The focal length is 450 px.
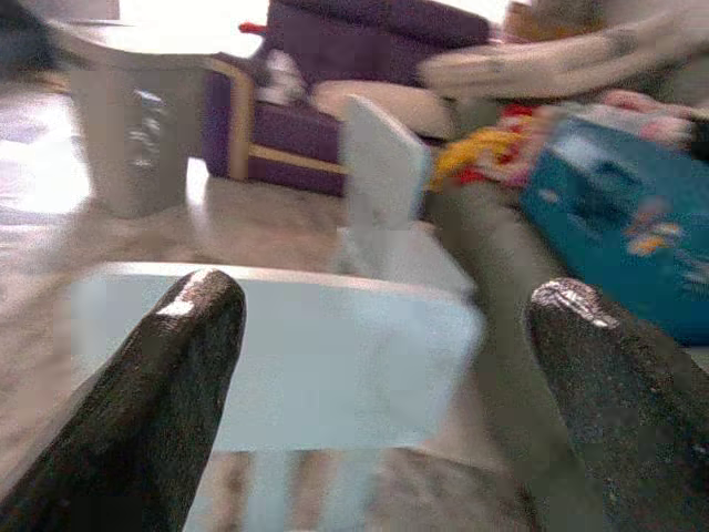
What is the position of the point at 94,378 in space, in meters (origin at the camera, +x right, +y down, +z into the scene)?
(-0.038, 0.016, 0.064)

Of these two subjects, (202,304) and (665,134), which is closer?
(202,304)

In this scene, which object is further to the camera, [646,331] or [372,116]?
[372,116]

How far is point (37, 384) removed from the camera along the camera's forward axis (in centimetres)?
94.5

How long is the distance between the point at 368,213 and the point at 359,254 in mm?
120

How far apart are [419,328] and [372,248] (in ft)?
1.932

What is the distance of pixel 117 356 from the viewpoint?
0.067m

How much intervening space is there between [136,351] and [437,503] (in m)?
1.005

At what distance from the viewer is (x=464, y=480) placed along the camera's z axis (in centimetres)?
98.5

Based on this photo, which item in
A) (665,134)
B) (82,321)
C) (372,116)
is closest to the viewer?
(82,321)

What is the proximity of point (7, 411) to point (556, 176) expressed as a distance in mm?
1280

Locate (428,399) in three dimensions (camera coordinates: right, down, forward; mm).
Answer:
(74, 142, 482)

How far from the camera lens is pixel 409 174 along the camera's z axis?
839 mm

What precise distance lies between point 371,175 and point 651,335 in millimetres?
933

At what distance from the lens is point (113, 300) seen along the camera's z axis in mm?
364

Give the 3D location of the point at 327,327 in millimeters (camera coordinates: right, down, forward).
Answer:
(-29, 56, 418)

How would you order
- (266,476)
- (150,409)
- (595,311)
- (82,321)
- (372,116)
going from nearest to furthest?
(150,409) < (595,311) < (82,321) < (266,476) < (372,116)

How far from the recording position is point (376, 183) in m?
0.964

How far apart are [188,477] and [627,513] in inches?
2.80

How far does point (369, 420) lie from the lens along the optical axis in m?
0.474

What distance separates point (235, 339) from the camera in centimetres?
9.5

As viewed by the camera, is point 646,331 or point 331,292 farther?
point 331,292

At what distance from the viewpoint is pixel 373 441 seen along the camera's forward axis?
0.489 metres
